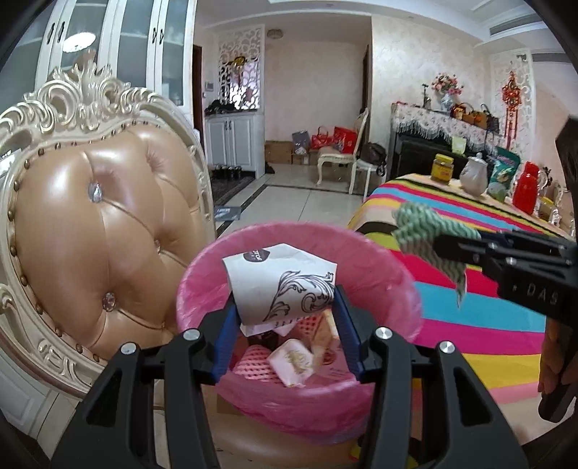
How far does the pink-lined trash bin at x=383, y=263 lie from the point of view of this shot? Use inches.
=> Its depth is about 9.3 inches.
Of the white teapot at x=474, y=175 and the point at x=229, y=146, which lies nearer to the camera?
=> I'd say the white teapot at x=474, y=175.
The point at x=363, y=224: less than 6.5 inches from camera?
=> Nope.
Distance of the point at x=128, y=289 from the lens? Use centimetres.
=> Somewhere near 22.0 centimetres.
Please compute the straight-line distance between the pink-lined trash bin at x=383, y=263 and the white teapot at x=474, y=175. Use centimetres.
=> Looks like 74.2 centimetres.
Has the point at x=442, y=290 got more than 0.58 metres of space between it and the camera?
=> Nope.
